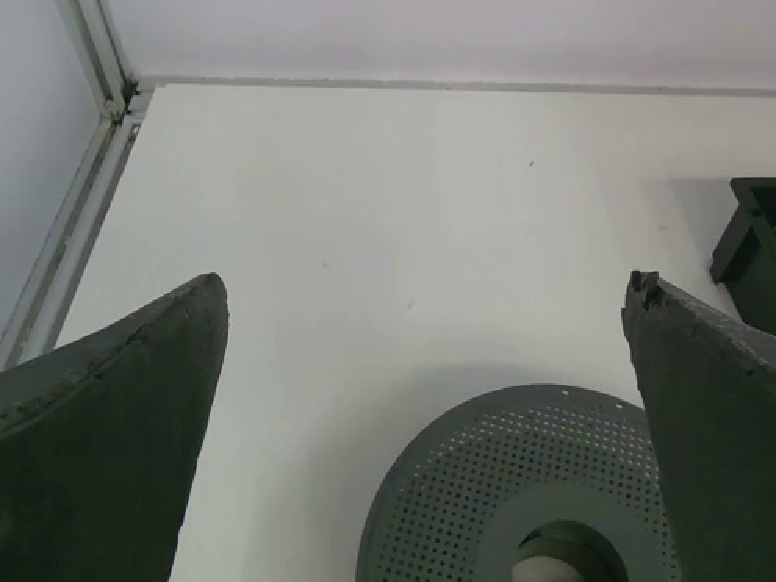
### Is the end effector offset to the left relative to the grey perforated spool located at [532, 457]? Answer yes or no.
Yes

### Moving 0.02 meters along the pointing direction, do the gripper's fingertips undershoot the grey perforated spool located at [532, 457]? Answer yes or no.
Yes

